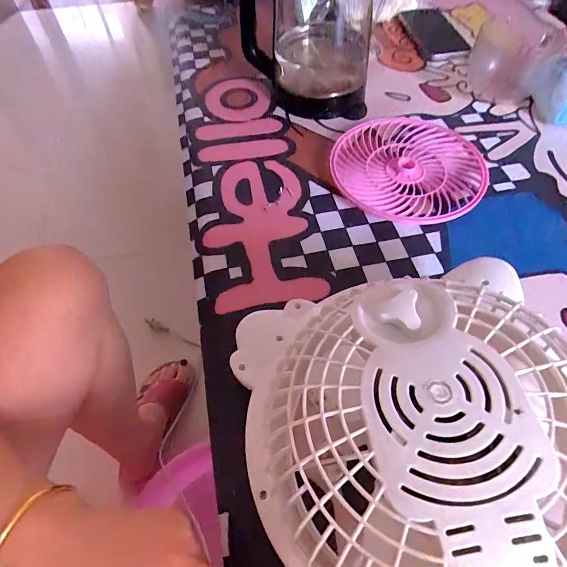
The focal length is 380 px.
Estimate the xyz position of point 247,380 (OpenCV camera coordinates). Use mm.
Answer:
(-29, 80, 310)

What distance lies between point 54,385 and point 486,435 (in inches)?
14.94

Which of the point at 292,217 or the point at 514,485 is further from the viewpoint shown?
the point at 292,217

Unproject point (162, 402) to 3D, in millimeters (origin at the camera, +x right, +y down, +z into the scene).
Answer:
(-228, 224, 716)

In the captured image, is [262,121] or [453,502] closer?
[453,502]

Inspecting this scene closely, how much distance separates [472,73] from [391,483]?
2.008 feet

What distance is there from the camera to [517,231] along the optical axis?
421 millimetres

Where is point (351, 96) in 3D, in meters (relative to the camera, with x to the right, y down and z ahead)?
(0.097, -0.266, 0.541)

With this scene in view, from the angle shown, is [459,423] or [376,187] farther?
[376,187]

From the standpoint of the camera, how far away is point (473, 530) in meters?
0.157

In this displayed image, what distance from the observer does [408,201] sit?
440 mm

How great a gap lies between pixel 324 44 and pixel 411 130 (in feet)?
0.651

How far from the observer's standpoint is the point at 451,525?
0.159 metres

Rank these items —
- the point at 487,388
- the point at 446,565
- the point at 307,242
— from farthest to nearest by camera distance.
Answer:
the point at 307,242 > the point at 487,388 > the point at 446,565

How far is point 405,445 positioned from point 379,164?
38.3 centimetres

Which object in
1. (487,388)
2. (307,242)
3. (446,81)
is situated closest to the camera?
(487,388)

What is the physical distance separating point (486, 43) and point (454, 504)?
62.6 cm

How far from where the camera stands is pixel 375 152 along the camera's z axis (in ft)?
1.600

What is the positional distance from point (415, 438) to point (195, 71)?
621mm

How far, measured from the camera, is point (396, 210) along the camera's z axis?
1.430ft

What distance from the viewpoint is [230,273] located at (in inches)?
15.84

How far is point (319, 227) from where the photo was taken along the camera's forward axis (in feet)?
1.412

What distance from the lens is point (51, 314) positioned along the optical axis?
368 mm
